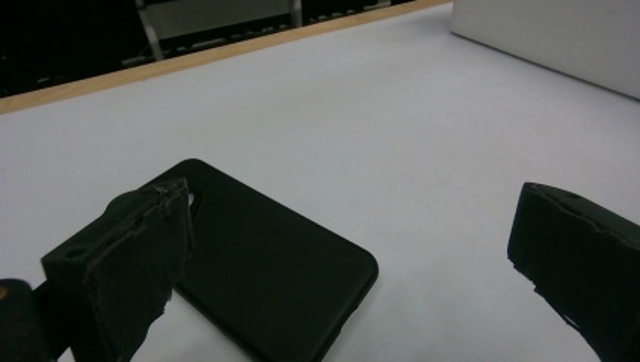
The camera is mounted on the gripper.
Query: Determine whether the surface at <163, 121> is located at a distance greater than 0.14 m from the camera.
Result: Yes.
